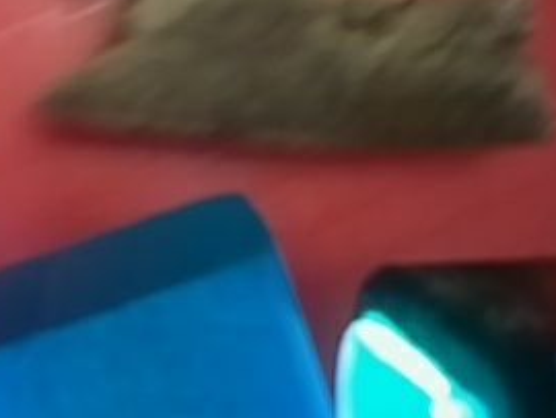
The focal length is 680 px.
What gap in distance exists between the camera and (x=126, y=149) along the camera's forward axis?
92 mm

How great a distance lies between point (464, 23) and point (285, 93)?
0.083 ft

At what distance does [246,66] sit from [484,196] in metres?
0.049

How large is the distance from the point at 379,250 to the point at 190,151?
32mm

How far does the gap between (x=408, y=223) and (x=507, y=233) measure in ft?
0.056

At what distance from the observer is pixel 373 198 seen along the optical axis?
10.5 centimetres

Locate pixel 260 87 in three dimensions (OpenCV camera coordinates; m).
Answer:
(-0.002, -0.014, 0.082)

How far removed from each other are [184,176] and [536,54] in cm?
5.8

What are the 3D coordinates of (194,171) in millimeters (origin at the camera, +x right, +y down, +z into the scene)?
(-11, -5, 96)

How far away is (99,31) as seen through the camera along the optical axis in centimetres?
8.8

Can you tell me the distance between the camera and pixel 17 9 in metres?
0.084

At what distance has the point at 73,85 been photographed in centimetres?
7.5

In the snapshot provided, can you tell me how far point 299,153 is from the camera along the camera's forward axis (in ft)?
0.328

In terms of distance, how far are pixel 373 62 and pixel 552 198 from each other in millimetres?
46

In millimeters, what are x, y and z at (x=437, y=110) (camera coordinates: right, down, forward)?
(20, -13, 90)

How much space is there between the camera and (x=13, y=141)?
87mm

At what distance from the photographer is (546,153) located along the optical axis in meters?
0.114

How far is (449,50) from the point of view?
8.9 cm
